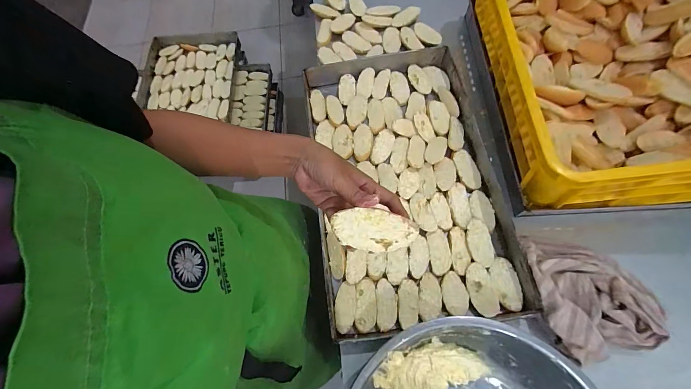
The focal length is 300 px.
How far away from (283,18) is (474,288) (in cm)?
182.1

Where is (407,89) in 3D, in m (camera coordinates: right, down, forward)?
(0.155, -0.262, 0.754)

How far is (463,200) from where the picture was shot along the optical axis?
2.085 feet

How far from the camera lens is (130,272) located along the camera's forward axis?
158 mm

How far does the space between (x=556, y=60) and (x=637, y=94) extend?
15.5cm

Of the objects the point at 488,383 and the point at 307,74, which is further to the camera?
the point at 307,74

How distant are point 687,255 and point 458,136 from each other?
18.97 inches

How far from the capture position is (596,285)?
0.553 m

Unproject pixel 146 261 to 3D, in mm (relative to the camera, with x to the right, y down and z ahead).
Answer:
(-112, 38, 170)

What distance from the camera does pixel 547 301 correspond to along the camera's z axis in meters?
0.517

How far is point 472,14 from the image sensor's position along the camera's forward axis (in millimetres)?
797

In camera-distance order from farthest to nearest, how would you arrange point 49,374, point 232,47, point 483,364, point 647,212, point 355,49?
point 232,47 → point 355,49 → point 647,212 → point 483,364 → point 49,374

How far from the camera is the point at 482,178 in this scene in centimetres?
65.9

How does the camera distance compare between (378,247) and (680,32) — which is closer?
(378,247)

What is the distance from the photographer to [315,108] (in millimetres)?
762

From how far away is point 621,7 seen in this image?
2.082 ft

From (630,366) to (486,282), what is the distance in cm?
27.5

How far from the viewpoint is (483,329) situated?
454mm

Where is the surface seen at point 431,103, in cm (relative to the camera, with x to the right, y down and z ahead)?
(21.3, -22.3, 74.5)

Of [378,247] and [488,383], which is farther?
[488,383]

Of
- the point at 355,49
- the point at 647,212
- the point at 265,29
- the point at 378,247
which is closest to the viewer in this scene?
the point at 378,247

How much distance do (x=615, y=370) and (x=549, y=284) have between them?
0.202 meters

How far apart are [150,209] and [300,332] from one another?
32.5cm
